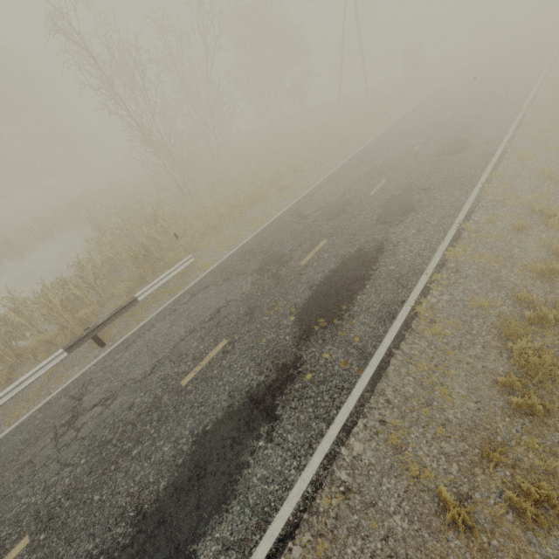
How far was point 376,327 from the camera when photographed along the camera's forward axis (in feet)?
22.1

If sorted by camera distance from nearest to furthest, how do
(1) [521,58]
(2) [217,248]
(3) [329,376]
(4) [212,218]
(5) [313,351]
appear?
1. (3) [329,376]
2. (5) [313,351]
3. (2) [217,248]
4. (4) [212,218]
5. (1) [521,58]

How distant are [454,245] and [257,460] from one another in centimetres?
783

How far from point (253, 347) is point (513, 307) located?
6.13 m

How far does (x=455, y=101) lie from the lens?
19016mm

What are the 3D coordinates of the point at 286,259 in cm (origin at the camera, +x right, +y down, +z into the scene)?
(23, -70, 990)

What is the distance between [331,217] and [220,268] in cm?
488

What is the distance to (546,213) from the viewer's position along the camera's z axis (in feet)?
26.7

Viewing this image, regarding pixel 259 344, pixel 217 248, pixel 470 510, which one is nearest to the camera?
pixel 470 510

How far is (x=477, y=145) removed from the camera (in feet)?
42.4

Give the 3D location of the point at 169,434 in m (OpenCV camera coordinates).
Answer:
(-2.36, 3.32, 5.98)

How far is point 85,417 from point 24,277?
52.0 ft

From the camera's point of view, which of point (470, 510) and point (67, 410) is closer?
point (470, 510)

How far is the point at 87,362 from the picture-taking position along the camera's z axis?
8.93 meters

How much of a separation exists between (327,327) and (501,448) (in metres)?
3.81

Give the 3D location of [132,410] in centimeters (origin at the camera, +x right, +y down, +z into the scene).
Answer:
(-354, 316, 671)

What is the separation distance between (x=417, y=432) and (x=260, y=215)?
37.4ft

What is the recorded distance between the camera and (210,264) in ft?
37.9

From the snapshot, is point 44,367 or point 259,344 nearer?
point 259,344

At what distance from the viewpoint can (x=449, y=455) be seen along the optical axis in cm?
461

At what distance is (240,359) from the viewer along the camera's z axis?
701cm

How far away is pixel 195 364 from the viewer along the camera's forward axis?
7285 mm

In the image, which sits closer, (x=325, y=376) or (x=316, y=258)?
(x=325, y=376)
